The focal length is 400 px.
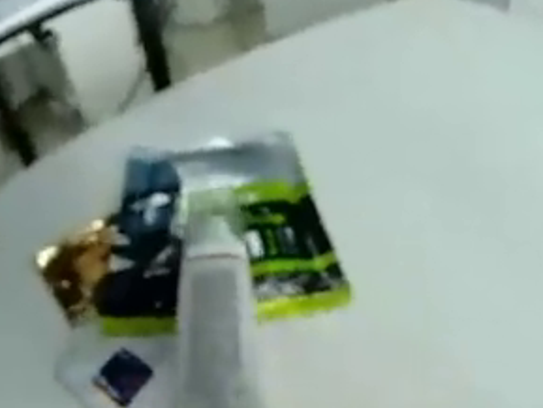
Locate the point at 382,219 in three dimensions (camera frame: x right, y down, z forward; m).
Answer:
(0.064, 0.008, 0.223)

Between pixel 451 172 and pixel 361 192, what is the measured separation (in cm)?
7.2

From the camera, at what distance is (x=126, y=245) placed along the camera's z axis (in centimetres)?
21.0

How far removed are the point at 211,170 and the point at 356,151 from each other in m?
0.102

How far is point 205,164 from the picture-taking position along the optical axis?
0.264m

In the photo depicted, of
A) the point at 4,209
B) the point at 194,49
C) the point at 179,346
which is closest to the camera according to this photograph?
the point at 179,346

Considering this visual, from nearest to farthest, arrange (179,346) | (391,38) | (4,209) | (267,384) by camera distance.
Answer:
1. (179,346)
2. (267,384)
3. (4,209)
4. (391,38)

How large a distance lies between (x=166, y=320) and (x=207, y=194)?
9.0cm

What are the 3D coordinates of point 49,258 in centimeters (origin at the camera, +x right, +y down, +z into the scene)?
(-13.1, 3.1, 20.9)

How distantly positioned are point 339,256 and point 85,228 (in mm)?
154

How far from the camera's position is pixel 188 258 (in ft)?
0.532

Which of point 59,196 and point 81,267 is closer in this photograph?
point 81,267

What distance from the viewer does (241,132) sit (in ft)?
1.007

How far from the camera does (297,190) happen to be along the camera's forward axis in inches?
9.37

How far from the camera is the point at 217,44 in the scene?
2.574 m

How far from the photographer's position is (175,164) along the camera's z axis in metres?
0.266

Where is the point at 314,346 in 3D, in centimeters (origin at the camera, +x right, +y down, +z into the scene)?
(1.9, 6.1, 16.3)

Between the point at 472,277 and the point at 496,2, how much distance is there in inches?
67.90

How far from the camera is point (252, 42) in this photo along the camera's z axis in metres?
2.517

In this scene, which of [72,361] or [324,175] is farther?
[324,175]

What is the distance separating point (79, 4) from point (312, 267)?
328 millimetres

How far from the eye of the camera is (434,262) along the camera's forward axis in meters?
0.195

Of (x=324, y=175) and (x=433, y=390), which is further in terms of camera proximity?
(x=324, y=175)
